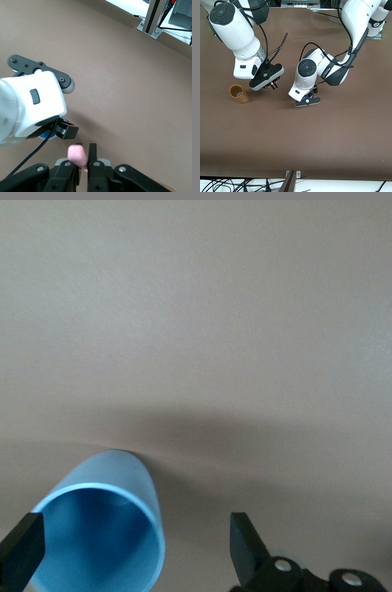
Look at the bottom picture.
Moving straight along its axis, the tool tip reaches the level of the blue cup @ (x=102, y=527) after 8.4 cm.
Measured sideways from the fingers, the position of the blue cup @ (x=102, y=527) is 3.4 cm to the left.
